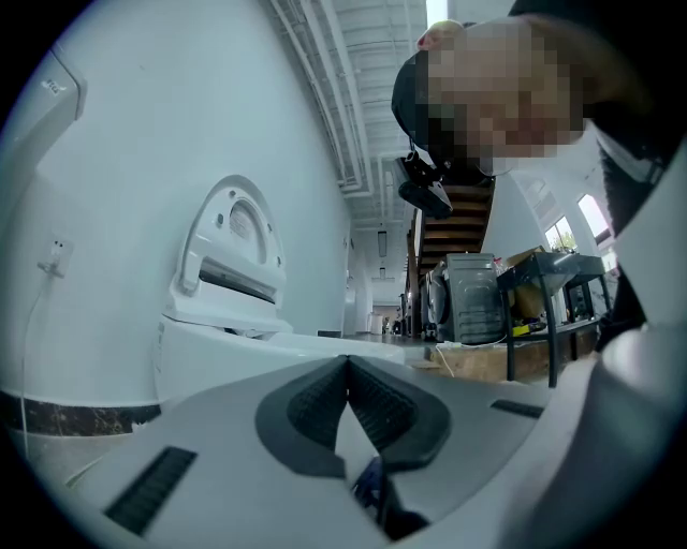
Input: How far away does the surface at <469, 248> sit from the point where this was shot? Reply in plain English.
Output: The depth of the surface at <469, 248> is 2.629 m.
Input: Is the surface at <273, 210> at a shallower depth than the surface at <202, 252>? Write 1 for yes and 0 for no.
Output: 0
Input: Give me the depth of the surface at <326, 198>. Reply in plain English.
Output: The surface at <326, 198> sits 1.814 m from the camera.
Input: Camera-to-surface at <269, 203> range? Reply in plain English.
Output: Along the camera's viewing axis, the surface at <269, 203> is 0.861 m out.
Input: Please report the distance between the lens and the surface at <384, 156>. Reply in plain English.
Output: The camera is separated from the surface at <384, 156> by 1.822 m.
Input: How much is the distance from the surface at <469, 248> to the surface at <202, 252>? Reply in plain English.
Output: The surface at <469, 248> and the surface at <202, 252> sit about 3.612 m from each other.
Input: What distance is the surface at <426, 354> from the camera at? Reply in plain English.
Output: From the viewpoint of this photo, the surface at <426, 354> is 1.122 m away.
